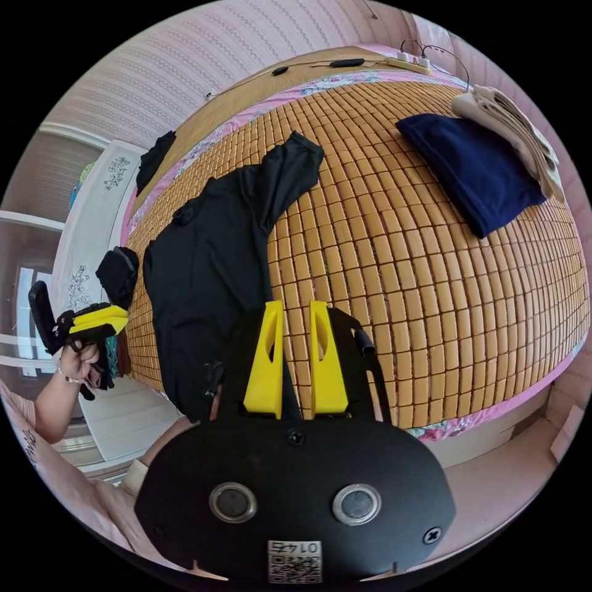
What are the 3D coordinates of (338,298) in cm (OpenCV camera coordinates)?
(5.6, -0.5, 23.2)

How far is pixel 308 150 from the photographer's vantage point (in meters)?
0.246

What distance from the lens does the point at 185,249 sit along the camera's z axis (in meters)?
0.388

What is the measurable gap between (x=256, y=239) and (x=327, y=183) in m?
0.155

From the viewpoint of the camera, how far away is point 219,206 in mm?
347

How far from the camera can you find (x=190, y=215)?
1.289 feet

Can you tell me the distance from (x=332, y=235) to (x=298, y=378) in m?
0.217

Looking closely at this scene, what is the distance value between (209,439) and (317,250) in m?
0.245

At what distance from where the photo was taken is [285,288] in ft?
0.865

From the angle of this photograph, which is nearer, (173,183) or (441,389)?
(441,389)

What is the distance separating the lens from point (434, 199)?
0.181m

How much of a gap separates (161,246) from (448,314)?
2.271 feet

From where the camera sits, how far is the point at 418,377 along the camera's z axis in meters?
0.183

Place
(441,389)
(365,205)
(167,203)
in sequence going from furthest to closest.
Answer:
(167,203), (365,205), (441,389)

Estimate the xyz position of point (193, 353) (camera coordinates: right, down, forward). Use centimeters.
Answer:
(-24.0, 11.8, 34.7)

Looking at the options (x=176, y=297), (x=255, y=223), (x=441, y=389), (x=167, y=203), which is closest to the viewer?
(x=441, y=389)

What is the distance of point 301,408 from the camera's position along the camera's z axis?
241mm

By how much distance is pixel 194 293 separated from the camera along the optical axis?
35.4 cm

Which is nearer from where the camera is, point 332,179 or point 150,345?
point 332,179

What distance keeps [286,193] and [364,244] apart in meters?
0.162

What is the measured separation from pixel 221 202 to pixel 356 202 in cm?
30.4

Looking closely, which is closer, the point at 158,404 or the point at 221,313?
the point at 221,313

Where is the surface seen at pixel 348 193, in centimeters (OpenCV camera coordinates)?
(8.1, -17.0, 23.6)
